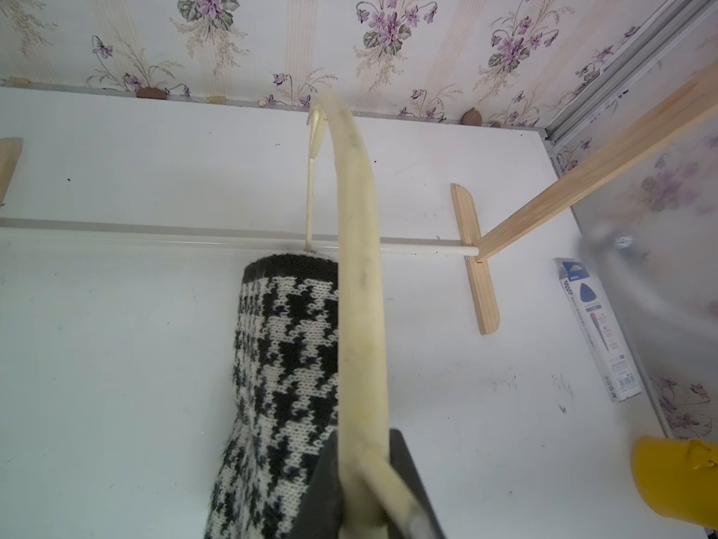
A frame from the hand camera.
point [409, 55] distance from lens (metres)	0.483
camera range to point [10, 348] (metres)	0.307
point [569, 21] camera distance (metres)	0.472
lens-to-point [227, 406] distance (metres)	0.329
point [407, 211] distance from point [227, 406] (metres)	0.336
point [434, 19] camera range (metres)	0.441
